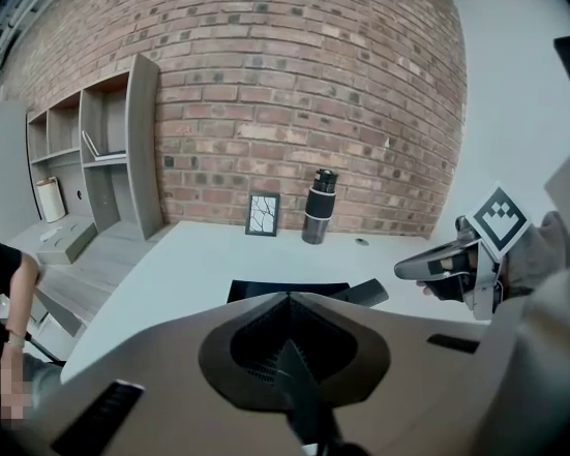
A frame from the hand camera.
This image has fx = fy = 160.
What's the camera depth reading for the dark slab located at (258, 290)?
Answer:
29.3 cm
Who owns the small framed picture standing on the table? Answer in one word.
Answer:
Unknown
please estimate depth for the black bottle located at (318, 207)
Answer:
46.9 cm
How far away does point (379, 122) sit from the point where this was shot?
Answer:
44.2 cm
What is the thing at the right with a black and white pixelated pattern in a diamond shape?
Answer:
It's a square marker tag mounted on a hand-held gripper.
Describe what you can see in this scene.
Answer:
A white table stands in front of a brick wall, with a dark bottle, a small framed picture and some flat dark items on it. Wooden shelves stand on the left, and part of a person's arm shows at the left edge. On the right is a gripper device carrying a patterned marker, and part of the camera's own gripper fills the bottom of the view.
